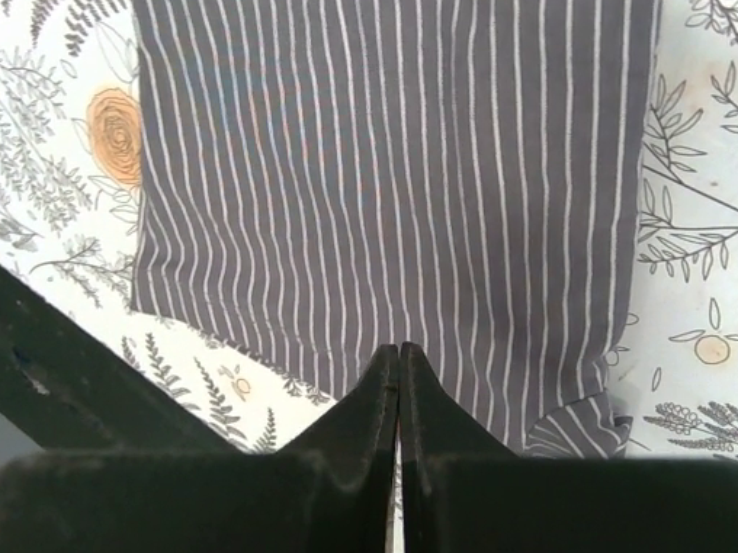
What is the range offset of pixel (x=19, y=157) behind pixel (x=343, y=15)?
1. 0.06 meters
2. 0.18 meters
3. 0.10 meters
3. 0.10 meters
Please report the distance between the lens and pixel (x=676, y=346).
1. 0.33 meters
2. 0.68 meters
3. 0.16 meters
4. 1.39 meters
3. 0.16 meters
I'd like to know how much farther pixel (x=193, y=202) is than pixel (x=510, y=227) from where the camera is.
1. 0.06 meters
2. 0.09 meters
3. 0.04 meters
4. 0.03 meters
1. 0.06 meters
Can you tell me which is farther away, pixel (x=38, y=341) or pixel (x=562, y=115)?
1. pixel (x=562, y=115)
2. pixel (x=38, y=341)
2. pixel (x=38, y=341)
